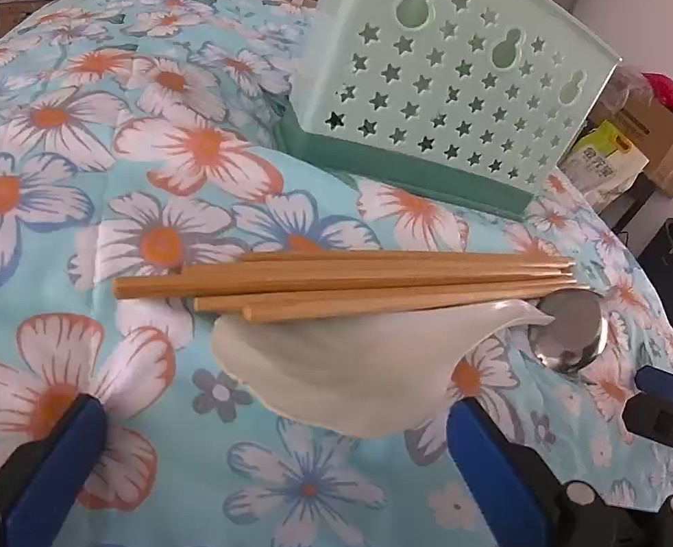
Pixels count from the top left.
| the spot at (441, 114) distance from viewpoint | 211 mm |
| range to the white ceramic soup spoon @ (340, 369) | 129 mm |
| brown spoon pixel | brown spoon not visible |
